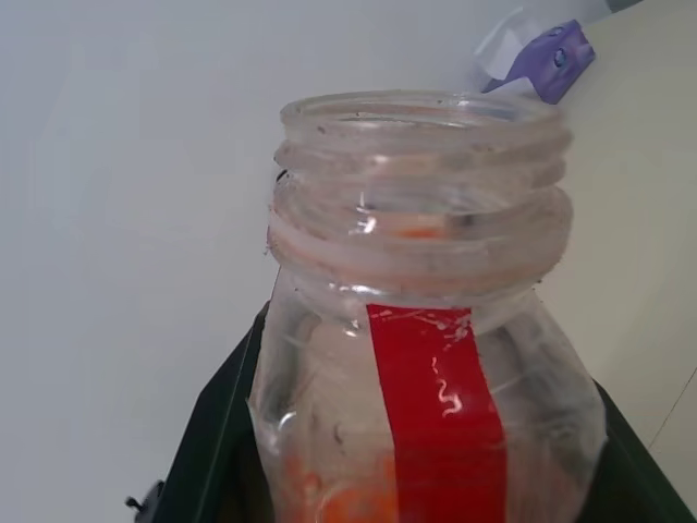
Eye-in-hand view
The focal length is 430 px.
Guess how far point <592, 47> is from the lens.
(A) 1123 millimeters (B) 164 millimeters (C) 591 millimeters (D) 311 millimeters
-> (C)
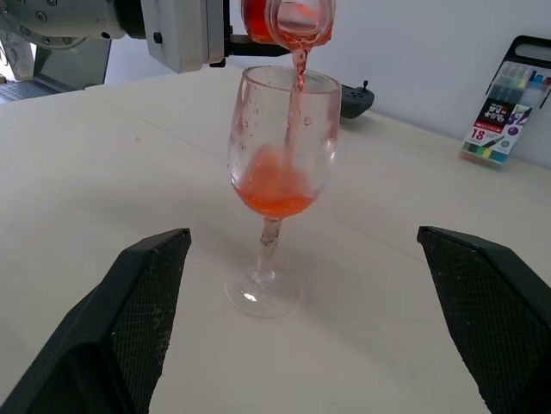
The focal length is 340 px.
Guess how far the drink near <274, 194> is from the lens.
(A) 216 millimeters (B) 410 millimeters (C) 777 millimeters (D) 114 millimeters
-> (A)
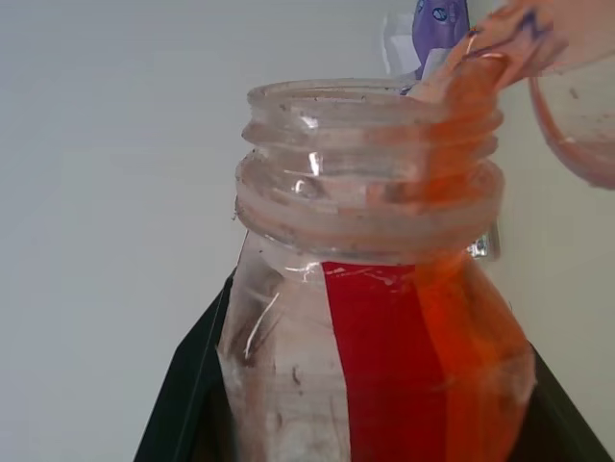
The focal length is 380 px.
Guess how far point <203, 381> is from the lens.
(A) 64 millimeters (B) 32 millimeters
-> (A)
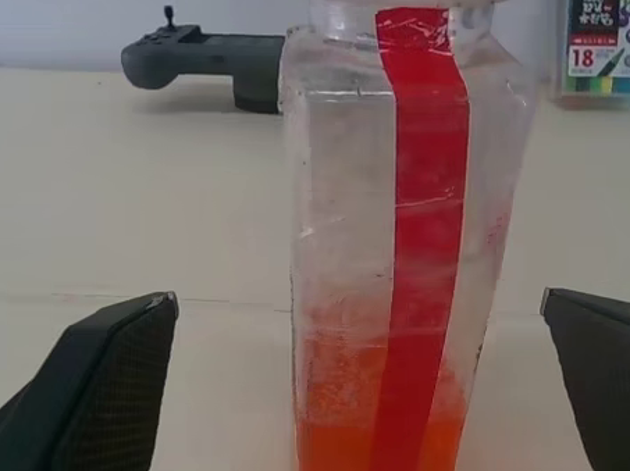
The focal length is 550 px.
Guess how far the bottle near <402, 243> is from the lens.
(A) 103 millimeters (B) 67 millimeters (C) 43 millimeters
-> (A)
